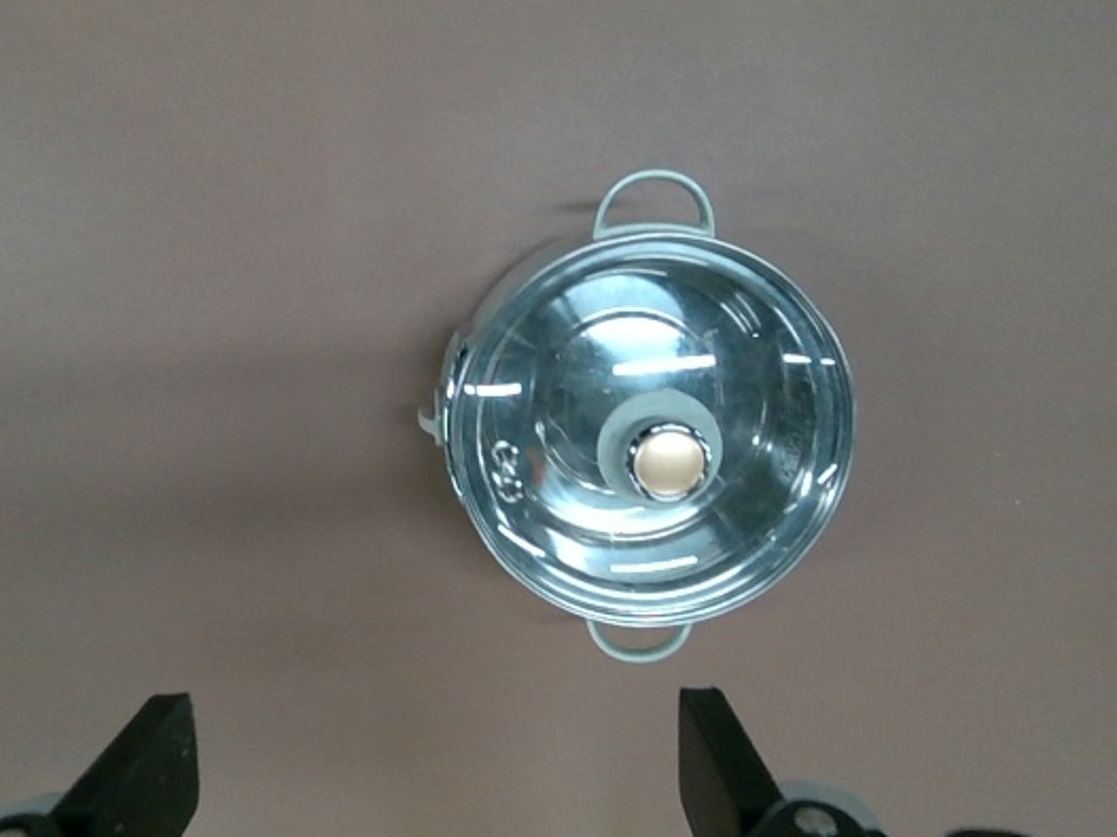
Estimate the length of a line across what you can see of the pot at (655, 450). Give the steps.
Real size ≈ 23.9 cm
Edges: (500, 564), (792, 283)
Size in pixels = √((792 − 500)² + (564 − 283)²) = 405 px
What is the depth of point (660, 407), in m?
0.448
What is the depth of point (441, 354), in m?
0.612
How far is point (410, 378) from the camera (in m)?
0.616
